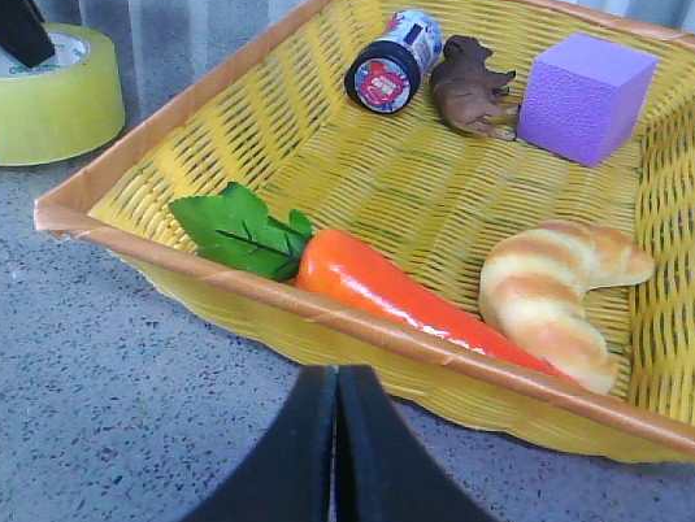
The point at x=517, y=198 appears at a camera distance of 0.408 m.
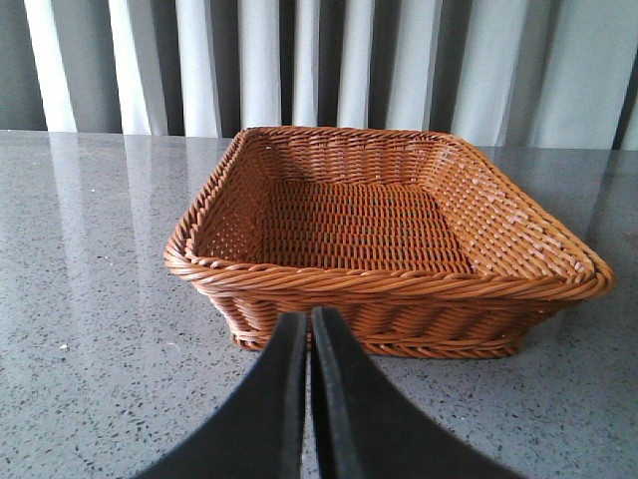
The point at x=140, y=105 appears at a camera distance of 0.747 m.
